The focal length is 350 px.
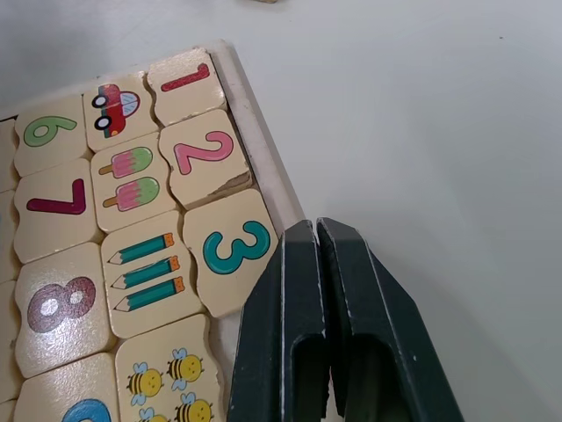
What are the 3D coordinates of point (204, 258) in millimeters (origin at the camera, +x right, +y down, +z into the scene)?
(-24, 16, 109)

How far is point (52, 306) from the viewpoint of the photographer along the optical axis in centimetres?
10.6

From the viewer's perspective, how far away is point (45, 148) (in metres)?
0.134

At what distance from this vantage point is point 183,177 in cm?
12.2

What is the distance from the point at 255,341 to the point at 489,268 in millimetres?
80

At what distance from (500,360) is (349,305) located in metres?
0.060

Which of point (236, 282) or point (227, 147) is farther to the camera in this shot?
point (227, 147)

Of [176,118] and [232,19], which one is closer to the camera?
[176,118]

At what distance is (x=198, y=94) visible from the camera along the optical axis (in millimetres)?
139

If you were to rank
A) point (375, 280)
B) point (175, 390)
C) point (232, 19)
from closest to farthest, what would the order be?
1. point (375, 280)
2. point (175, 390)
3. point (232, 19)

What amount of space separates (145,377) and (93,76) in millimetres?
131

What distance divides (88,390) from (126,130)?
0.090 metres

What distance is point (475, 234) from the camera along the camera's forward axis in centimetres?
10.9

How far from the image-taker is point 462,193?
115 millimetres

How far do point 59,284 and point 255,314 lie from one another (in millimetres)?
80

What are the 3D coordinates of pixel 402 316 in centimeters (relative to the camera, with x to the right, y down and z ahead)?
(2.3, 2.0, 6.4)

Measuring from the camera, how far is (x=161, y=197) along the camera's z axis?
12.0 cm

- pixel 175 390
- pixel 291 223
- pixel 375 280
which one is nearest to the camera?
pixel 375 280

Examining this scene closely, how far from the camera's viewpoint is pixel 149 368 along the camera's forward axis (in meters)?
0.096

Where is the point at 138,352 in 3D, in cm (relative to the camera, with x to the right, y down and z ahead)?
(-4.1, 4.1, 9.9)

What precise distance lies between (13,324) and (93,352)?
0.029 meters

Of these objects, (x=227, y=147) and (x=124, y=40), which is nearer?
(x=227, y=147)

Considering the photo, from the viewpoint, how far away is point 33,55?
166 millimetres
